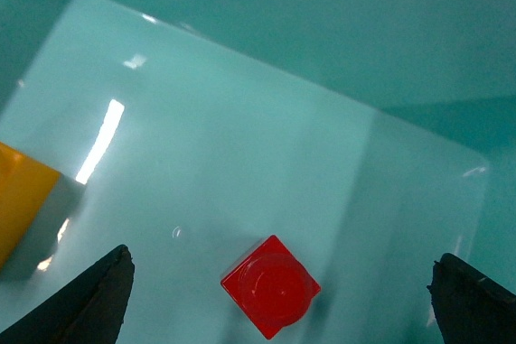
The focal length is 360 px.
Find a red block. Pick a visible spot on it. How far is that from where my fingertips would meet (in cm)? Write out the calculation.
Where the fingertips would meet: at (276, 265), depth ~ 10.1 cm
Red block: at (270, 286), depth ~ 13.0 cm
Ahead = object depth - fingertip depth = 13.0 - 10.1 = 2.9 cm
Right of the fingertips ~ 0.0 cm
Down from the fingertips ~ 1.4 cm
Straight-line distance = sqrt(ahead**2 + right**2 + down**2) = sqrt(2.9**2 + 0.0**2 + 1.4**2) = 3.2 cm
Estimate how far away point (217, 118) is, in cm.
19.8
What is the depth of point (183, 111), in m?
0.197
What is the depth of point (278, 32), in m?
0.175
